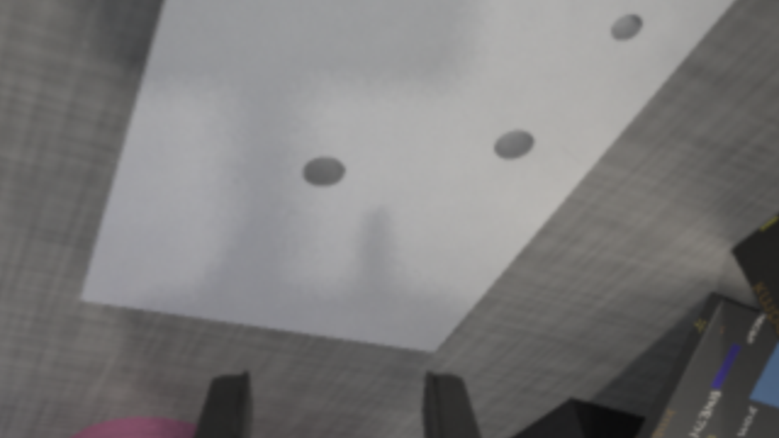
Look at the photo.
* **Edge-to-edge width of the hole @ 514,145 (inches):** 0.3
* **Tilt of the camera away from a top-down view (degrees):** 50
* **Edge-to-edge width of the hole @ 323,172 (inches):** 0.4
